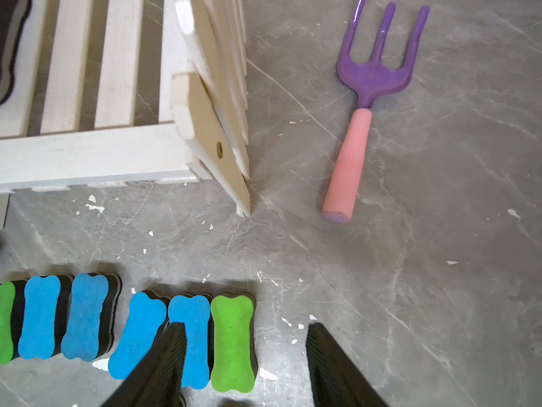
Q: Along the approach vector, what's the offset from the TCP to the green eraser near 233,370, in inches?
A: Around 1.9 inches to go.
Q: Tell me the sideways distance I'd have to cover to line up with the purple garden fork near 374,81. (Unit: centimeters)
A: 13.0 centimeters to the right.
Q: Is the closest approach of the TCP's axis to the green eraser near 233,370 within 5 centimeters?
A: no
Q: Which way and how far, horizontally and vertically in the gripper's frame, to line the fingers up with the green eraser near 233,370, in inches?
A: Go 0.3 inches to the left and 4.4 inches down.
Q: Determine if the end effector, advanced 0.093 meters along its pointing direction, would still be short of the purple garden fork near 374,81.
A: yes
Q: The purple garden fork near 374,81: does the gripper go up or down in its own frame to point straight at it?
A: Shift up.
